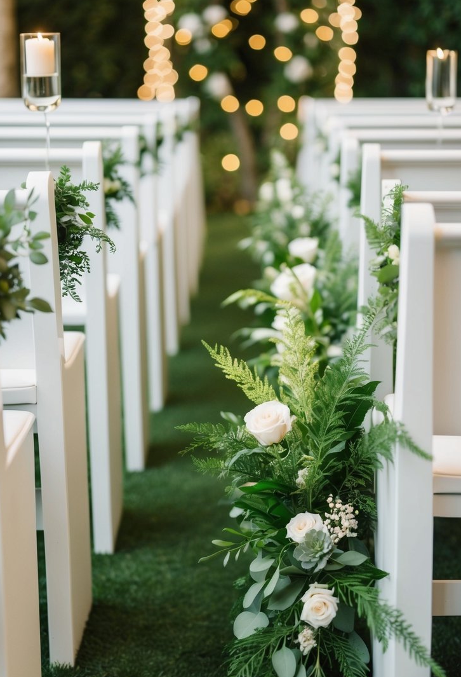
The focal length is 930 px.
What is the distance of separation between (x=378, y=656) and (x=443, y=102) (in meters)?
1.81

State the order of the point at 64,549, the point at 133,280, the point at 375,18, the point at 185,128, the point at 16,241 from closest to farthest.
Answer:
the point at 16,241 → the point at 64,549 → the point at 133,280 → the point at 185,128 → the point at 375,18

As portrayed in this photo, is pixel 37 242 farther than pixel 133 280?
No

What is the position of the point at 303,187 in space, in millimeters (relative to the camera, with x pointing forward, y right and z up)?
(3805, 299, 621)

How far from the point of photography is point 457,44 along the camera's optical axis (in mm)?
7913

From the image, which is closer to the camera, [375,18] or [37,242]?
[37,242]

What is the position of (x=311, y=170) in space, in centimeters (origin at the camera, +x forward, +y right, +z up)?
(534, 47, 97)

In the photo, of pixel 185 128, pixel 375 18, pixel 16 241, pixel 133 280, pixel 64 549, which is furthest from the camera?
pixel 375 18

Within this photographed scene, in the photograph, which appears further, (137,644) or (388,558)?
(137,644)

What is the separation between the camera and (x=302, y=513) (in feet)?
5.18

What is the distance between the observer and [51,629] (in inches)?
73.4

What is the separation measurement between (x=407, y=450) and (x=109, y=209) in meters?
1.27

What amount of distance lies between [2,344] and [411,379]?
811mm

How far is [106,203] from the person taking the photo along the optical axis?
2.43 metres

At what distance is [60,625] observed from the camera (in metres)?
1.86

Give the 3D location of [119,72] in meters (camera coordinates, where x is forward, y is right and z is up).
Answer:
(8.23, -0.98, 2.36)

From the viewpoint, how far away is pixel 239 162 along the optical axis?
8041mm

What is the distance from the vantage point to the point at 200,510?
106 inches

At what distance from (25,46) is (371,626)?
4.60 feet

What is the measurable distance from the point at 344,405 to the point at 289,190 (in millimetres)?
2663

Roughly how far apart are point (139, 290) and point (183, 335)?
1.65 metres

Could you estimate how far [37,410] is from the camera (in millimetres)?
1752

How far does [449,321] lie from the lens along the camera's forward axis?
1.41 metres
